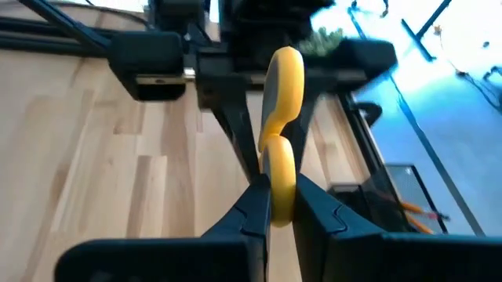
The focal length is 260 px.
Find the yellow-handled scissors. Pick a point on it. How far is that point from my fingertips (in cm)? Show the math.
Where the fingertips would meet: pixel (281, 184), depth ~ 10.9 cm
Yellow-handled scissors: pixel (285, 79), depth ~ 10.1 cm
Ahead = object depth - fingertip depth = 10.1 - 10.9 = -0.8 cm
Right of the fingertips ~ 0.1 cm
Down from the fingertips ~ -4.3 cm
Straight-line distance = sqrt(ahead**2 + right**2 + down**2) = sqrt((-0.8)**2 + 0.1**2 + (-4.3)**2) = 4.4 cm
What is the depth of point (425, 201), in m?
0.343
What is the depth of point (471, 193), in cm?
166.7
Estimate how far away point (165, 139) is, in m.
0.422
